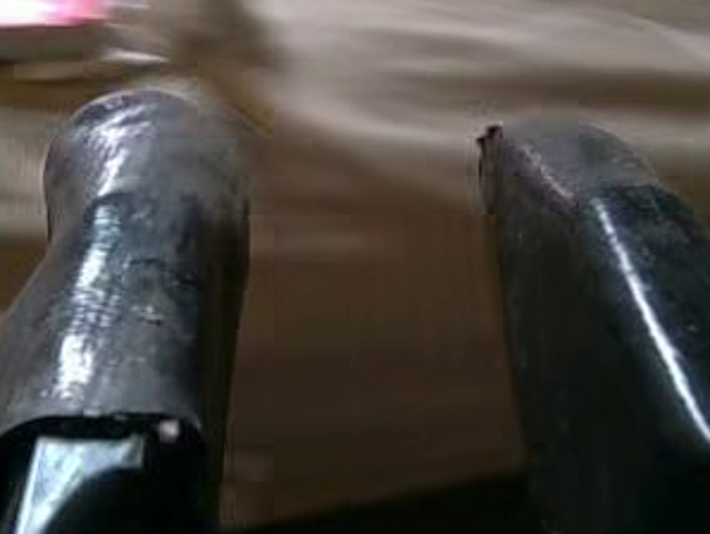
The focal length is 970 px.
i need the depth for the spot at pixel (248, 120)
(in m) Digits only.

0.271

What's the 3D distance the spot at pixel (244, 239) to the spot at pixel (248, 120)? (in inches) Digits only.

7.6

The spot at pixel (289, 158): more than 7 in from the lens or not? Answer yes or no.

Yes.

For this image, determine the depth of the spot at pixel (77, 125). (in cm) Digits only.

8.8

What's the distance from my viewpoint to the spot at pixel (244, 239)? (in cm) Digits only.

8.4

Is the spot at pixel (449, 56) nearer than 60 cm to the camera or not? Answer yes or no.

Yes.

